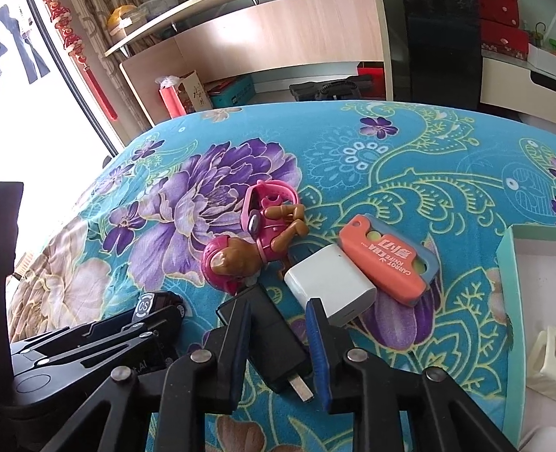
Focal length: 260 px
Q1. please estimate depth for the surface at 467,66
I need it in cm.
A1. 72.8

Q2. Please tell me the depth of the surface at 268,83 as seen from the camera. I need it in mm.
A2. 1538

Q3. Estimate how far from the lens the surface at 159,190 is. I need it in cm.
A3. 29.6

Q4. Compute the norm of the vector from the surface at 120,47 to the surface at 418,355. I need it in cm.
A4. 157.3

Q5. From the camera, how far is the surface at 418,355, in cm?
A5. 12.4

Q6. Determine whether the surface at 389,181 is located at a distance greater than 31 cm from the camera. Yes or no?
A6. No.

